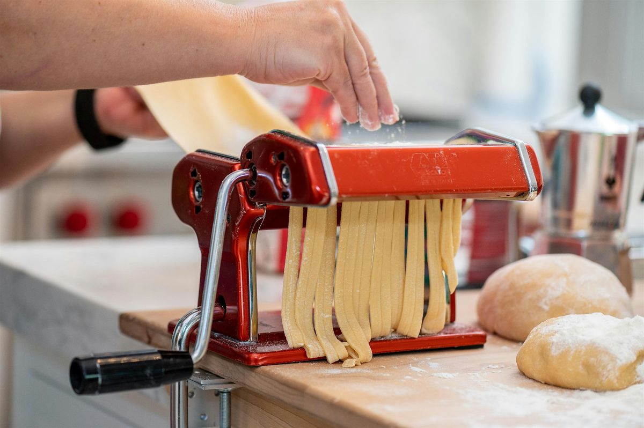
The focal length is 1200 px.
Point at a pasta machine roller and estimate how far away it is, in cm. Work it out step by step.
Location: (266, 206)
Edges: (70, 373), (502, 135)
Apparent size = sqrt((502 - 70)**2 + (373 - 135)**2) = 493 px
Physical size ~ 32.6 cm
Depth = focal length * physical size / apparent size = 1200 * 32.6 / 493 = 79.4 cm
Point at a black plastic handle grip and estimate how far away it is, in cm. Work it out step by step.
Location: (129, 370)
Edges: (70, 376), (192, 363)
Apparent size = sqrt((192 - 70)**2 + (376 - 363)**2) = 123 px
Physical size ~ 7.5 cm
Depth = focal length * physical size / apparent size = 1200 * 7.5 / 123 = 73.2 cm
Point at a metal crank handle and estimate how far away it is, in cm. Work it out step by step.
Location: (162, 360)
Edges: (116, 391), (251, 171)
Apparent size = sqrt((251 - 116)**2 + (391 - 171)**2) = 258 px
Physical size ~ 15.9 cm
Depth = focal length * physical size / apparent size = 1200 * 15.9 / 258 = 74.0 cm
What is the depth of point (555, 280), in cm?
89.7
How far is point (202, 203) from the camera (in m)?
0.852
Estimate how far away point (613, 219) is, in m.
1.037
